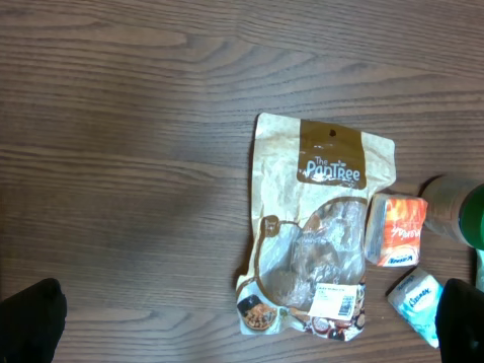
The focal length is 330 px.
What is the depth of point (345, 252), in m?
0.34
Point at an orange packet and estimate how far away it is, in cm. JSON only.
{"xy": [398, 211], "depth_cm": 33.4}
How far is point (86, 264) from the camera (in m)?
0.33
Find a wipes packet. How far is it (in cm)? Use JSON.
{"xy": [414, 297], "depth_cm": 35.6}
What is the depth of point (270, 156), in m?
0.32
